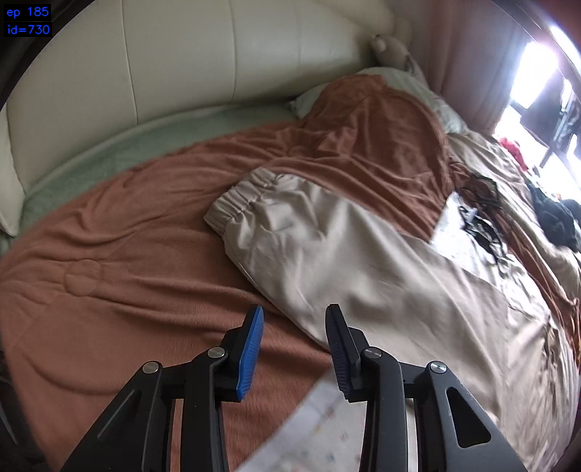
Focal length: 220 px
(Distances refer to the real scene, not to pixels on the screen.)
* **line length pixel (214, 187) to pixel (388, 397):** 10.3 inches
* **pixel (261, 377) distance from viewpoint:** 5.6 inches
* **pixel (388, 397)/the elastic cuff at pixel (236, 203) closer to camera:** pixel (388, 397)
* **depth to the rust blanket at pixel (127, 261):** 6.6 inches
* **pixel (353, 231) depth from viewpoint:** 9.5 inches
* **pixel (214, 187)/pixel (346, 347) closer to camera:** pixel (346, 347)
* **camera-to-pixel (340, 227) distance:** 9.5 inches
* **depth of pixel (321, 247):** 8.4 inches
